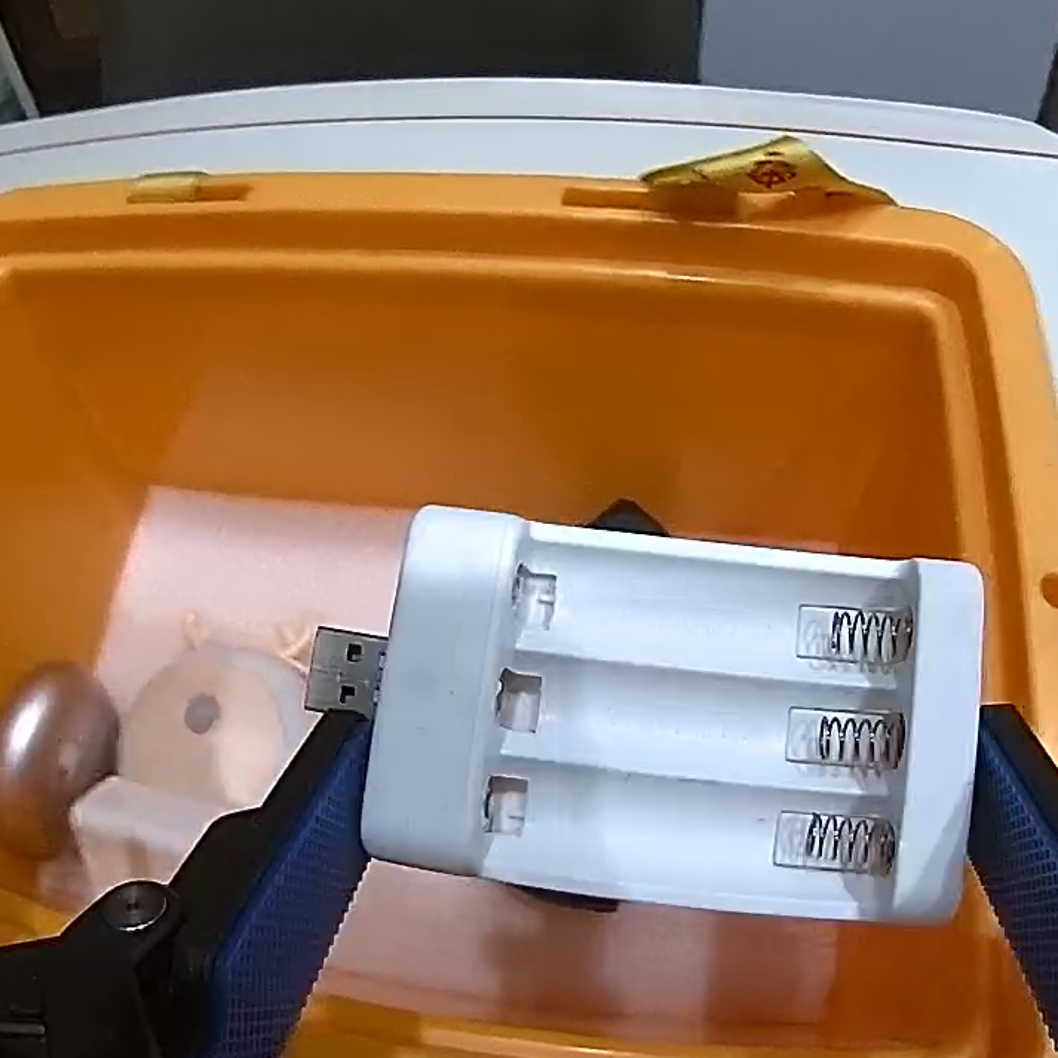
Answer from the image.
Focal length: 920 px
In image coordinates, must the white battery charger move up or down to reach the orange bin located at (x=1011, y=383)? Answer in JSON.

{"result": "up"}

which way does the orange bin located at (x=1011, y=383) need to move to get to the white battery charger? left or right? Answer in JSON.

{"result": "left"}

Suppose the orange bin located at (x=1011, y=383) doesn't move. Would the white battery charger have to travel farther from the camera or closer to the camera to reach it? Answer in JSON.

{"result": "farther"}

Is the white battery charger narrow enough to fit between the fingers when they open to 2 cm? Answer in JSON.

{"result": false}

